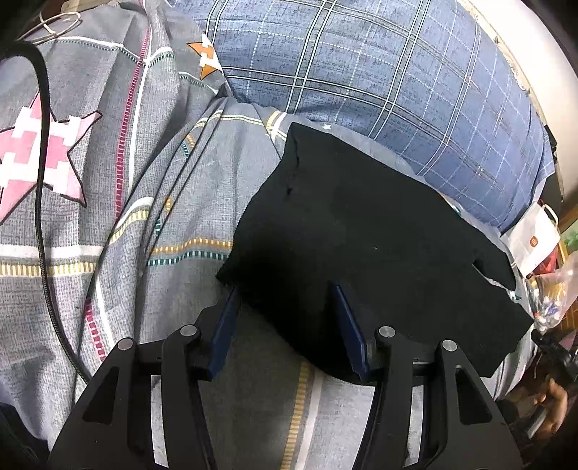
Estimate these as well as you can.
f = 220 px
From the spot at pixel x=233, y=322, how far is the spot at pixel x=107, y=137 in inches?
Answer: 6.2 in.
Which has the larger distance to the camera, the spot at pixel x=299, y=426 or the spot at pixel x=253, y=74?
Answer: The spot at pixel x=253, y=74.
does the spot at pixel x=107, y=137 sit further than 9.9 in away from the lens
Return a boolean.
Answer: False
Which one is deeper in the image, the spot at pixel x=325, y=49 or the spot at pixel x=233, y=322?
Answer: The spot at pixel x=325, y=49.
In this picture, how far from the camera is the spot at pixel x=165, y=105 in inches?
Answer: 6.1 in.
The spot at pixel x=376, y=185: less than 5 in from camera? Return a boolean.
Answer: False
